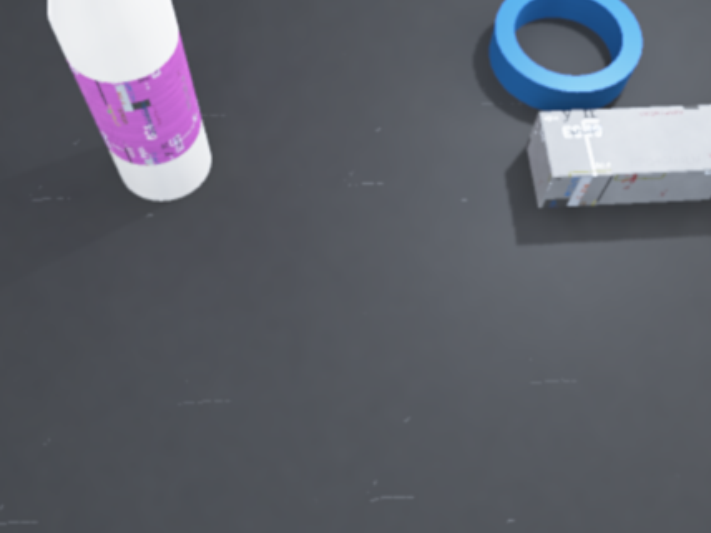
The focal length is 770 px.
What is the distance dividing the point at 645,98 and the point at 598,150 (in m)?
0.096

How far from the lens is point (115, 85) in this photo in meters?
0.399

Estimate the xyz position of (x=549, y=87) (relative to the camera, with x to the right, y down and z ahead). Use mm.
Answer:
(130, -120, 518)

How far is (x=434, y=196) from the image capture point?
505mm

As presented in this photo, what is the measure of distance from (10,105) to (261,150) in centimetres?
17.7

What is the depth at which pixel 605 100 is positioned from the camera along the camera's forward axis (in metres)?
0.535

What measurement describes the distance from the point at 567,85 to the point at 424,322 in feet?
0.632

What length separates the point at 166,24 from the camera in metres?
0.391

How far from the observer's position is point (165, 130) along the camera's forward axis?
1.447 feet

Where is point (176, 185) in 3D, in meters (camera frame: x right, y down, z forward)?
(-0.113, -0.051, 0.489)

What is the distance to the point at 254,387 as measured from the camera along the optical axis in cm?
44.4

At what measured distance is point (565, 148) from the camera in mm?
480

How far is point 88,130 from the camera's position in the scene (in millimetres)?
523

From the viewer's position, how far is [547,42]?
56.7 centimetres

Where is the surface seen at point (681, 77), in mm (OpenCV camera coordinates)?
(234, -136, 555)
